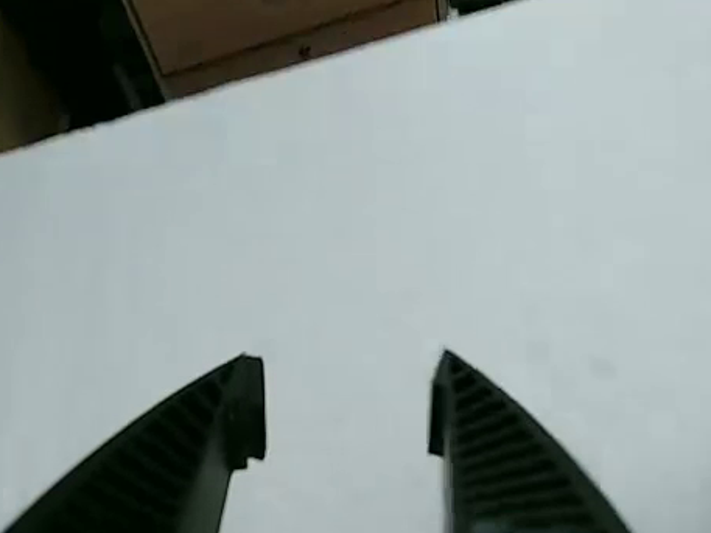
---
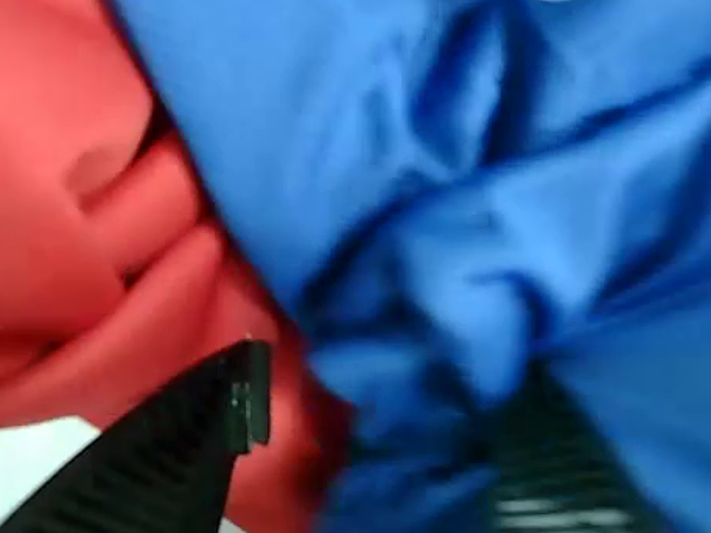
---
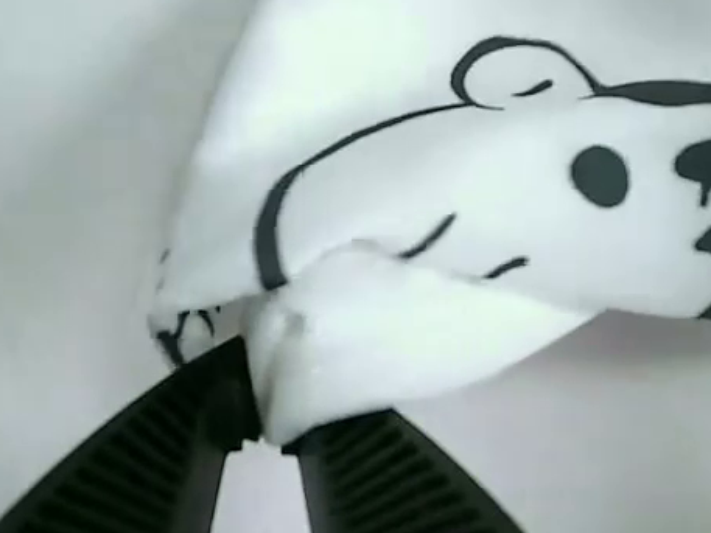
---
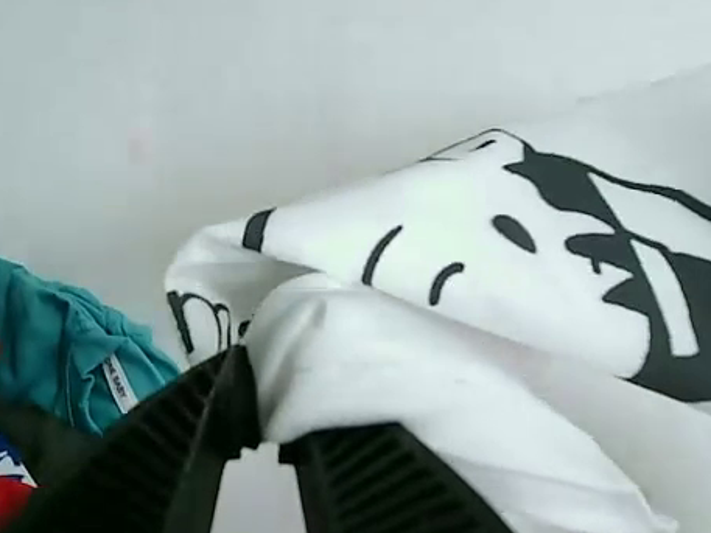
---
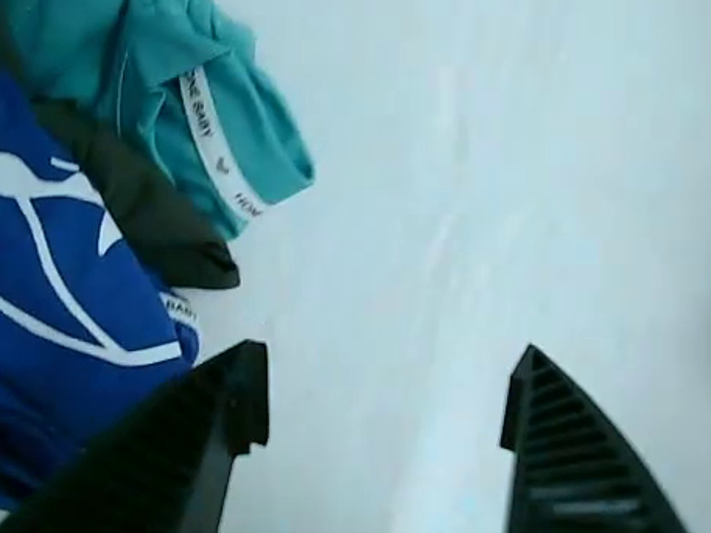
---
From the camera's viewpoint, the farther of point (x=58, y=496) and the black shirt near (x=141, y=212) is the black shirt near (x=141, y=212).
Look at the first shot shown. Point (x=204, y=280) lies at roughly 32cm from the camera.
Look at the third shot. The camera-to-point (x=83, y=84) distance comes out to 17cm.
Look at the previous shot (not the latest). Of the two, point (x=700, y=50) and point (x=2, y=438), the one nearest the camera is point (x=2, y=438).
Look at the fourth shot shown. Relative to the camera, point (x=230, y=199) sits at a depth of 38cm.
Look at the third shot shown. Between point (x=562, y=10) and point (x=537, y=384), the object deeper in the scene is point (x=537, y=384).
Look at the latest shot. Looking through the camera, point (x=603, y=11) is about 24cm away.
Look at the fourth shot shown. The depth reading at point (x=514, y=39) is 38cm.
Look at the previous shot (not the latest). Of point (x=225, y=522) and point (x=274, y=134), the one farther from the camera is point (x=274, y=134).
